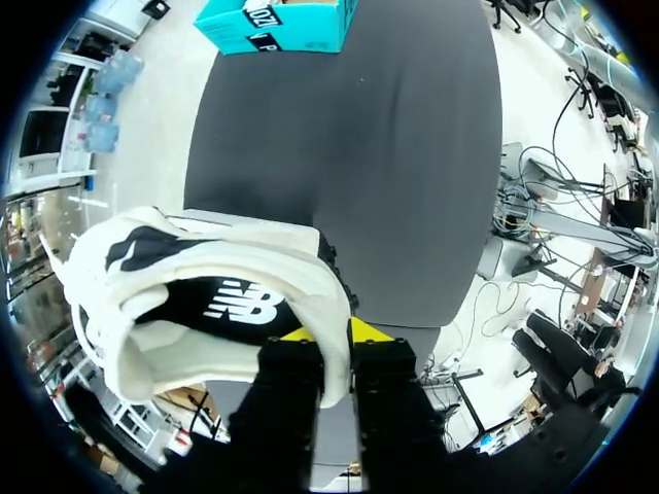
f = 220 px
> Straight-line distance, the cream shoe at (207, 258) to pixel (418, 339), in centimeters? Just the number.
53.5
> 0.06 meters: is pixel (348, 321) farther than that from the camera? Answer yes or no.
yes
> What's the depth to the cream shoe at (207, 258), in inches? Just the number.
3.7
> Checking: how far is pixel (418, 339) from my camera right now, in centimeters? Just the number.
48.5
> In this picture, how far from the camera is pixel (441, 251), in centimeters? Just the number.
42.7
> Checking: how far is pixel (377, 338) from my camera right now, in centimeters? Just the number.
8.5
